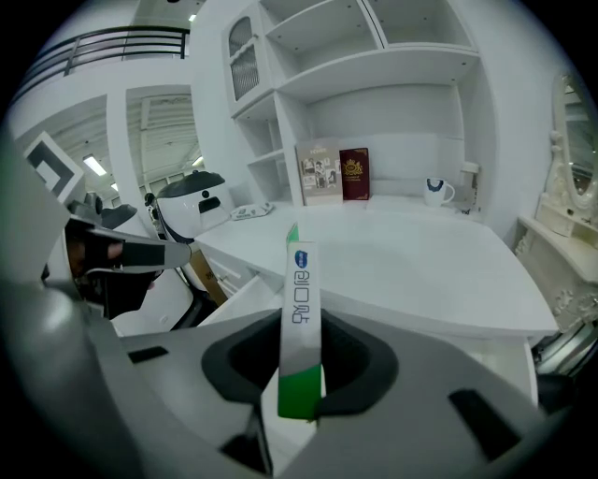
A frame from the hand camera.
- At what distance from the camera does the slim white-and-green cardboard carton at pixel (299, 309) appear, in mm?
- 89 millimeters from the camera.
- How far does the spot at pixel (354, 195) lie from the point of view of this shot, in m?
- Estimated at 0.585 meters.
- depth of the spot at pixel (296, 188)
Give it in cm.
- Approximately 58.1 centimeters.
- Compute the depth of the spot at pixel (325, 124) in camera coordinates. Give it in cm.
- Close to 55.8 centimeters.
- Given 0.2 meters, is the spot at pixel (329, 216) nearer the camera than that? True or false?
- False
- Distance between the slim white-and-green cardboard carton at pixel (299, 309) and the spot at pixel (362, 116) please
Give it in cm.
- Around 74.0 centimeters, point to point.
